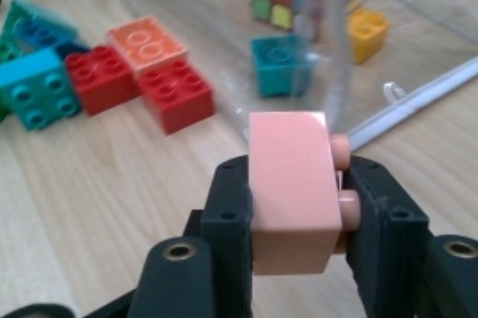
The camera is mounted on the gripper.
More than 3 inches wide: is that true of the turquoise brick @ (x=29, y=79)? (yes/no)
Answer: no
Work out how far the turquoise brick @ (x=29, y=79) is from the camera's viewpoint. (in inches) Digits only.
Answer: 7.6
